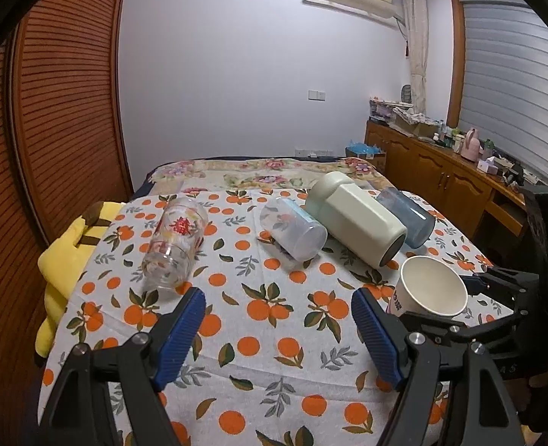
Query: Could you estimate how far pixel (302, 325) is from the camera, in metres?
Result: About 0.217 metres from the camera.
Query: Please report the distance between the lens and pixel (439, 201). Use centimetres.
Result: Close to 135.9 centimetres.
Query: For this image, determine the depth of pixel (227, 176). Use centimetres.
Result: Maybe 122.2 centimetres.
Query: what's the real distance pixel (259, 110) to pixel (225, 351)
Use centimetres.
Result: Estimated: 214.8 centimetres.
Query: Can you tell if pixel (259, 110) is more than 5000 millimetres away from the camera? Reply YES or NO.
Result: NO
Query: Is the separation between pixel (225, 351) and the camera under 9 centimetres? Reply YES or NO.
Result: NO
